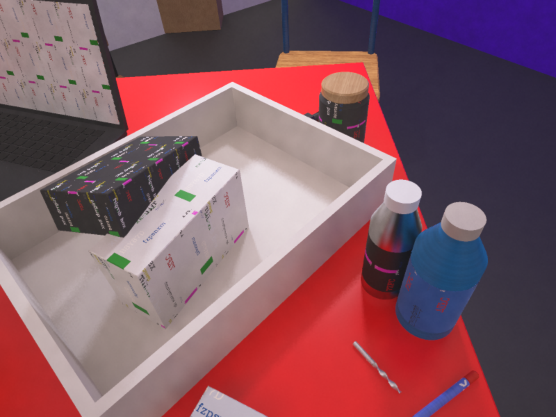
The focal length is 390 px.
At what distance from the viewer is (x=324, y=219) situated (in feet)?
1.34

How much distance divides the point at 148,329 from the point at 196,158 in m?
0.19

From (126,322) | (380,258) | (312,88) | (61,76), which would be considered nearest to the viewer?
(380,258)

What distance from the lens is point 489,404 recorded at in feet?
1.14

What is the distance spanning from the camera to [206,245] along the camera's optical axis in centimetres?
42.7

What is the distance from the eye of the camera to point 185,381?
1.168 ft

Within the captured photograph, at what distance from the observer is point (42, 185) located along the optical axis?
0.47 m

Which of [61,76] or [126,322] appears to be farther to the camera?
[61,76]

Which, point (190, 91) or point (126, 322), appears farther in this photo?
point (190, 91)

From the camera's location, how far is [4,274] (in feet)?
1.25

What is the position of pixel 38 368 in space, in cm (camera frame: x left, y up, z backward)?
(23.9, -15.9, -39.3)

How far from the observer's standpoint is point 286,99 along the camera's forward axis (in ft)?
2.38

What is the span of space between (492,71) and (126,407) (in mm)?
2840

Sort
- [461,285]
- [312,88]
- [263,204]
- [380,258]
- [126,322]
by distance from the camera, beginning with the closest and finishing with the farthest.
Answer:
1. [461,285]
2. [380,258]
3. [126,322]
4. [263,204]
5. [312,88]

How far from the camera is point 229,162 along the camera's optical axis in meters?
0.60

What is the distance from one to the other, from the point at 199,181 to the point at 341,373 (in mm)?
242

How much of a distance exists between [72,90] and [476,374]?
27.08 inches

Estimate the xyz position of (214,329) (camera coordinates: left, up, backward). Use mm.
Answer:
(56, -107, -349)

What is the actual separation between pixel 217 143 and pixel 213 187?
0.766 feet

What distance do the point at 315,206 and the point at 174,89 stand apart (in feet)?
1.39

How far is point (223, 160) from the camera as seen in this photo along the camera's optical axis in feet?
1.98

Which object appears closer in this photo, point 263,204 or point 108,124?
point 263,204

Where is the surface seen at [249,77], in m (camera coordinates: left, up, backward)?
(0.056, 0.262, -0.789)
